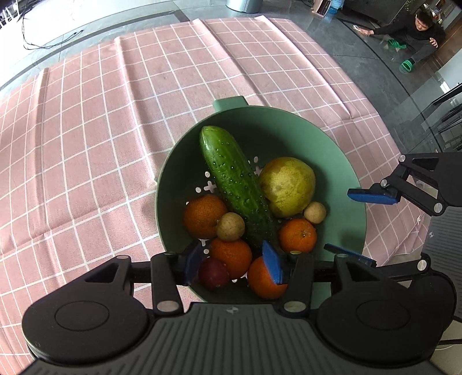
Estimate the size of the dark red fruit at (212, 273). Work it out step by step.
True size ≈ 2.6 cm
Edge pixels: (206, 258), (218, 288)
Size in the image = √((218 - 206)² + (288 - 258)²) = 32 px
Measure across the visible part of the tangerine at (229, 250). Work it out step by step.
True size ≈ 4.0 cm
Edge pixels: (218, 238), (247, 270)
Size in the image = √((247 - 218)² + (270 - 238)²) = 43 px
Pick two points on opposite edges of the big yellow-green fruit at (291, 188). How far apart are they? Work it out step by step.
True size ≈ 6.3 cm
Edge pixels: (278, 157), (301, 212)
Size in the image = √((301 - 278)² + (212 - 157)²) = 60 px
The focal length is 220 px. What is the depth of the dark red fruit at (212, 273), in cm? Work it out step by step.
Distance = focal length × true size / size in the image = 220 × 2.6 / 32 = 17.9 cm
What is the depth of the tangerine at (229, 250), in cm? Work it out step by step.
Distance = focal length × true size / size in the image = 220 × 4.0 / 43 = 20.5 cm
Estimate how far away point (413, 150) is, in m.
1.10
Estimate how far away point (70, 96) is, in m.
0.25
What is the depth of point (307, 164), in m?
0.24
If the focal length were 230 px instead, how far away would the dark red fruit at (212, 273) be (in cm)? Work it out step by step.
Distance = focal length × true size / size in the image = 230 × 2.6 / 32 = 18.7 cm
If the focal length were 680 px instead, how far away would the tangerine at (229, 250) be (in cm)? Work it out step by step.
Distance = focal length × true size / size in the image = 680 × 4.0 / 43 = 63.3 cm
